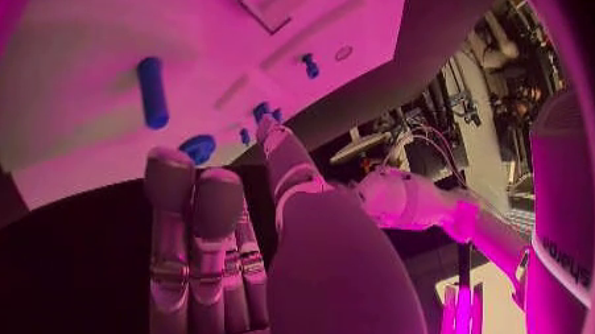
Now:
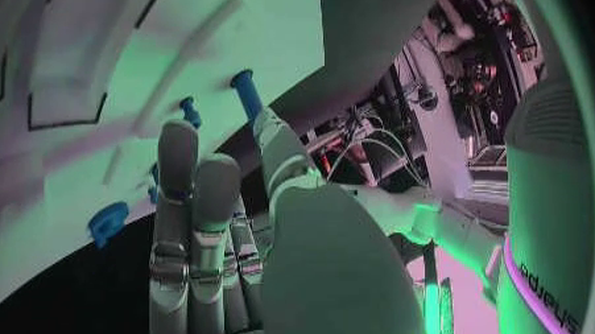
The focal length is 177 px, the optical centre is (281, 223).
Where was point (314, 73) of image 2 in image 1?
[382, 65]
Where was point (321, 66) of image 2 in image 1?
[389, 59]
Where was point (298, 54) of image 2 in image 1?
[378, 46]
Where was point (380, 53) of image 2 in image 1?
[433, 58]
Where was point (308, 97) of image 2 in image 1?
[372, 86]
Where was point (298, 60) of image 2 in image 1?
[377, 51]
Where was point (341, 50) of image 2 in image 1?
[405, 50]
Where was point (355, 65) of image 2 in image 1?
[412, 65]
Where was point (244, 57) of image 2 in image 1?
[349, 38]
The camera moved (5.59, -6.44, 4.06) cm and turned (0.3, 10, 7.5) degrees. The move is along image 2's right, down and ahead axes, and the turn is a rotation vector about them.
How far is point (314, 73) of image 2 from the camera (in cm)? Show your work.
In image 1: (382, 65)
Lens distortion: too large to triangulate
Depth by eye: about 21.0 cm
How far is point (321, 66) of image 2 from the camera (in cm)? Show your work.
In image 1: (389, 59)
Lens distortion: too large to triangulate
Depth by eye: about 19.7 cm
